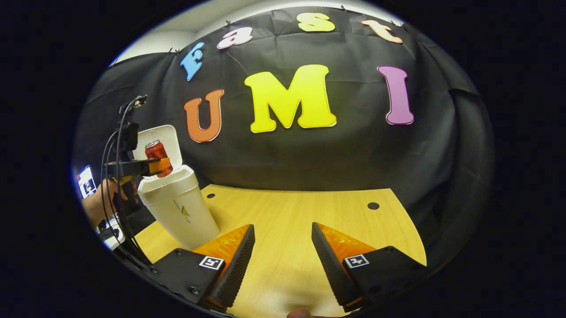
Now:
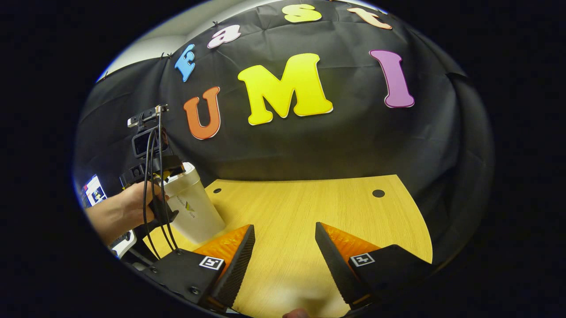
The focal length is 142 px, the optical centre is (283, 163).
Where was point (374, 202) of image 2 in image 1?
[369, 213]
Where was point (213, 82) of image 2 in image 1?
[218, 84]
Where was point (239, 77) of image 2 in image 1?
[246, 82]
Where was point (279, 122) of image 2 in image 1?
[282, 132]
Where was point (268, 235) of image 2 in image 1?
[265, 243]
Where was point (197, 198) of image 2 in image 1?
[194, 203]
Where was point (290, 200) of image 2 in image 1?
[287, 209]
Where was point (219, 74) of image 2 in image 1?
[226, 77]
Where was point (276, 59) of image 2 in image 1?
[285, 68]
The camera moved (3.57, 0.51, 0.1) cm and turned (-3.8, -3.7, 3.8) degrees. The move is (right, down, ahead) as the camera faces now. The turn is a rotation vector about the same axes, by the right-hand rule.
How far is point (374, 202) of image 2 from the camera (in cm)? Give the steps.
Match in image 1: (369, 213)
Lens distortion: too large to triangulate
Depth by eye ≈ 44.3 cm
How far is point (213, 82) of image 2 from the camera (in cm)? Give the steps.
Match in image 1: (218, 84)
Lens distortion: too large to triangulate
Depth by eye ≈ 52.7 cm
